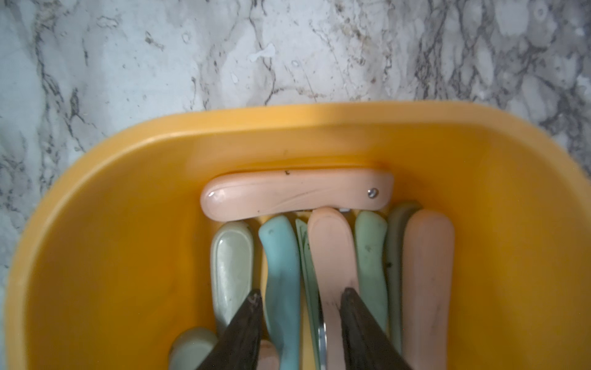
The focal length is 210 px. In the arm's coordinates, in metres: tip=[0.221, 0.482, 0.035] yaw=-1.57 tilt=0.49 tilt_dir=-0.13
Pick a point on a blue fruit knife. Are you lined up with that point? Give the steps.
Blue fruit knife: at (282, 272)
Spot straight below the gripper: (296, 290)
Offset right in the image ≈ -0.008 m
Offset up in the image ≈ 0.008 m
Image right, in the arm's axes = (cos(yaw), sin(yaw)) = (cos(-1.57), sin(-1.57)) = (0.001, -1.000)
Image up, in the arm's axes = (-sin(yaw), cos(yaw)) = (1.000, 0.001)
Move = offset right × image right + offset up × image up = -0.008 × (0.001, -1.000) + 0.008 × (1.000, 0.001) = (0.008, 0.008) m
Target = tip + move = (0.221, 0.482) + (0.008, 0.008) = (0.229, 0.490) m
Length of the move = √(0.008² + 0.008²) = 0.011 m
Lined up (within 0.02 m)? 0.011 < 0.02, so yes
